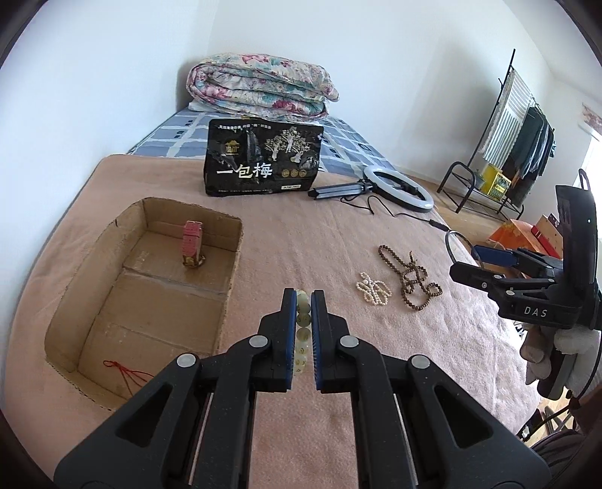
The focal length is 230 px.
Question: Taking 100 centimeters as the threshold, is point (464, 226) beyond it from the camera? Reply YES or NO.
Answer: YES

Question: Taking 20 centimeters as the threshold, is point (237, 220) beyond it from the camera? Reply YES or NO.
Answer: YES

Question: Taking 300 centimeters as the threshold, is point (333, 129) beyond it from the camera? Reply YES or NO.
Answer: NO

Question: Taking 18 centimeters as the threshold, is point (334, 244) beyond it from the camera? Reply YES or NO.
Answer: YES

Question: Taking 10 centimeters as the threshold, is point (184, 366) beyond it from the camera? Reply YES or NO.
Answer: NO

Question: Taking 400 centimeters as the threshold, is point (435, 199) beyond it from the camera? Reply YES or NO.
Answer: NO

